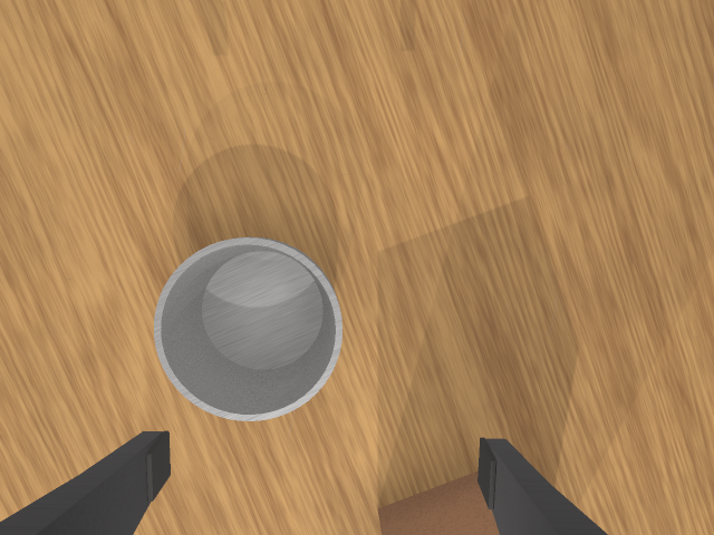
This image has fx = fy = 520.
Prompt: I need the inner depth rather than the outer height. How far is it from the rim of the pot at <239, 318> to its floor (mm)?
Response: 61 mm.

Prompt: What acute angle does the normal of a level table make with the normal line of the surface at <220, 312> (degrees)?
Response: 0°.

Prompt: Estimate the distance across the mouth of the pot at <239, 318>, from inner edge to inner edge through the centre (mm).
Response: 97 mm.

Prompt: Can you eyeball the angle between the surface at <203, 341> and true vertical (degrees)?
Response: 15°.

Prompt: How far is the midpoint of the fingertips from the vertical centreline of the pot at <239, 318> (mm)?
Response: 44 mm.

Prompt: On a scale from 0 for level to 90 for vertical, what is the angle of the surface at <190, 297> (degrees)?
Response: 80°.

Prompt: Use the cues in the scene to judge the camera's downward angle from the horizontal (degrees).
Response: 83°.

